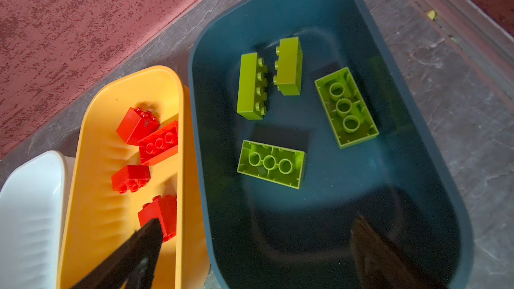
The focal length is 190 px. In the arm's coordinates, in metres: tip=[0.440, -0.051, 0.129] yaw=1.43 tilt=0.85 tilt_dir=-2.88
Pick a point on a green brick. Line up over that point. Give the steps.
Green brick: at (348, 113)
Going straight down, the gripper lands at: (296, 207)
Error right in the image ≈ 0.056 m
Error up in the image ≈ 0.077 m
Image right, in the arm's axes = (cos(yaw), sin(yaw)) = (cos(1.43), sin(1.43)) = (0.140, 0.990)
Image up, in the arm's axes = (-sin(yaw), cos(yaw)) = (-0.990, 0.140)
Move = error right × image right + error up × image up = 0.056 × (0.140, 0.990) + 0.077 × (-0.990, 0.140) = (-0.068, 0.066) m
Target = tip + move = (0.440, -0.051) + (-0.068, 0.066) = (0.372, 0.015) m
Distance to move = √((-0.068)² + 0.066²) = 0.095 m
Lined up to begin with (within 0.02 m)? 0.095 ≥ 0.02, so no
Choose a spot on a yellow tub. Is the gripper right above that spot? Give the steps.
Yellow tub: at (102, 213)
Going straight down, the gripper lands at: (296, 207)
Error right in the image ≈ -0.240 m
Error up in the image ≈ -0.012 m
Image right, in the arm's axes = (cos(yaw), sin(yaw)) = (cos(1.43), sin(1.43)) = (0.140, 0.990)
Image up, in the arm's axes = (-sin(yaw), cos(yaw)) = (-0.990, 0.140)
Move = error right × image right + error up × image up = -0.240 × (0.140, 0.990) + (-0.012) × (-0.990, 0.140) = (-0.022, -0.239) m
Target = tip + move = (0.440, -0.051) + (-0.022, -0.239) = (0.418, -0.290) m
Distance to move = √((-0.022)² + (-0.239)²) = 0.240 m
Lined up (within 0.02 m)? 0.240 ≥ 0.02, so no
